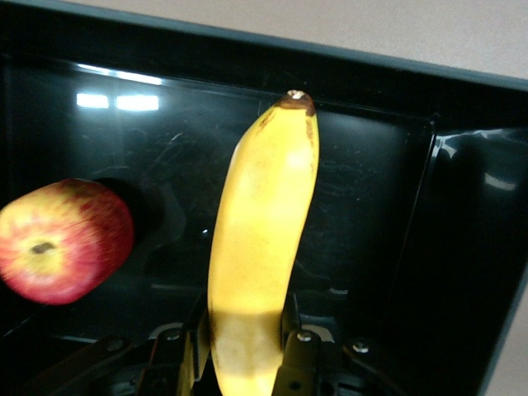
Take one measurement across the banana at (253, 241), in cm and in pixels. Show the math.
Physical size ≈ 3.5 cm
Edges: (214, 234), (296, 249)
Apparent size = √((296 - 214)² + (249 - 234)²) = 83 px
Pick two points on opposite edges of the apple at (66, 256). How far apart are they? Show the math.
Physical size ≈ 7.4 cm
Edges: (66, 179), (66, 303)
Apparent size = 303 - 179 = 124 px
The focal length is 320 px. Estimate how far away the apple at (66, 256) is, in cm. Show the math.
Depth = focal length × physical size / apparent size = 320 × 7.4 / 124 = 19.1 cm
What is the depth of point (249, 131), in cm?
12.8
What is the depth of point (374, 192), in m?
0.233
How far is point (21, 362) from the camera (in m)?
0.243
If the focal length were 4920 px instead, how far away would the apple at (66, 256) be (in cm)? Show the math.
Depth = focal length × physical size / apparent size = 4920 × 7.4 / 124 = 293.6 cm
